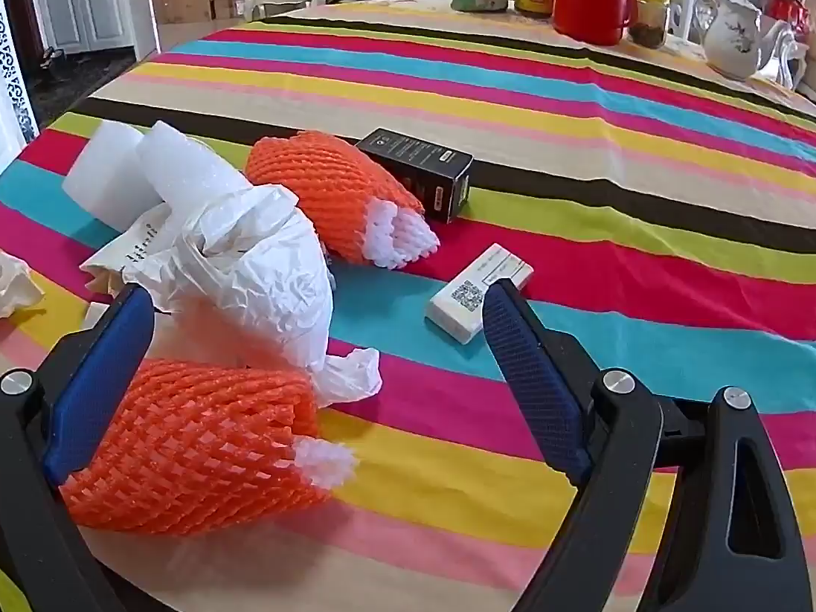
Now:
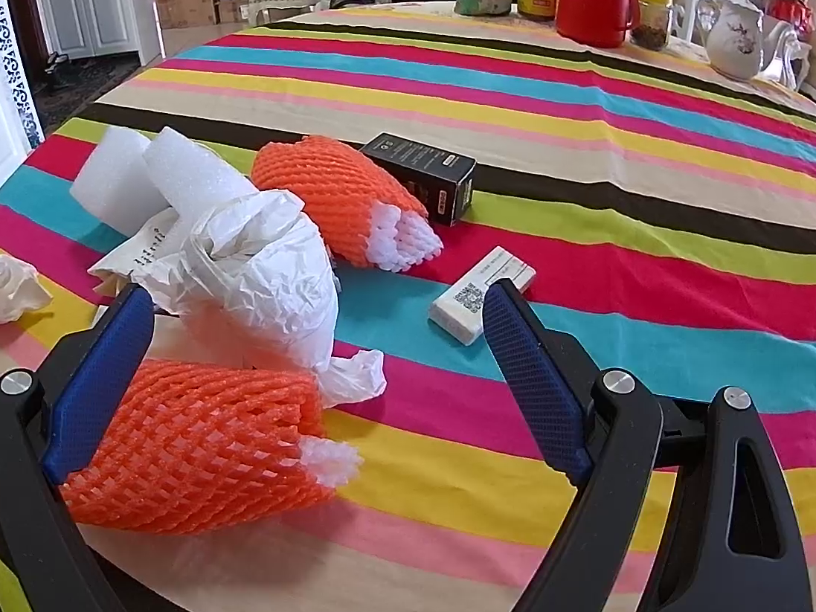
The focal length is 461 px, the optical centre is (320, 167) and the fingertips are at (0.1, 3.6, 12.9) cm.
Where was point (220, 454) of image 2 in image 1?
[212, 455]
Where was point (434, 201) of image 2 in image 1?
[431, 197]
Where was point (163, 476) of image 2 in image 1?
[155, 477]
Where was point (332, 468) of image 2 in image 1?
[327, 469]
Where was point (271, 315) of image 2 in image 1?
[264, 314]
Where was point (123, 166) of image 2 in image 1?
[116, 160]
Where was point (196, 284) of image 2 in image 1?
[188, 281]
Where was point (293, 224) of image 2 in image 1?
[287, 220]
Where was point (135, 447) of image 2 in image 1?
[126, 448]
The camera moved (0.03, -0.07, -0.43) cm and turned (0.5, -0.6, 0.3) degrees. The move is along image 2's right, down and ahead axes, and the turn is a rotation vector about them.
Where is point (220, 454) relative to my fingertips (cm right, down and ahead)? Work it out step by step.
Same point in image 1: (212, 455)
Lens distortion: too large to triangulate
Depth ~ 13.0 cm
Right of the camera ~ -3.4 cm
Down from the camera ~ 9.6 cm
Offset = (right, down, depth) - fingertips = (-3.4, 9.6, 13.0) - (0.1, 3.6, 12.9) = (-3.5, 6.0, 0.1) cm
Between the fingers? no
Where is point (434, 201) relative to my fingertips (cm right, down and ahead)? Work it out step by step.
Same point in image 1: (431, 197)
Lens distortion: small
Corrected for the turn = (431, 197) rotated by (-0.5, 0.6, -0.3) degrees = (436, 201)
Shift in x = 436 - 434 = 2 px, too small to triangulate
Depth ~ 32.4 cm
Right of the camera ~ 8.2 cm
Down from the camera ~ 2.4 cm
Offset = (right, down, depth) - fingertips = (8.2, 2.4, 32.4) - (0.1, 3.6, 12.9) = (8.1, -1.2, 19.5) cm
Between the fingers? no
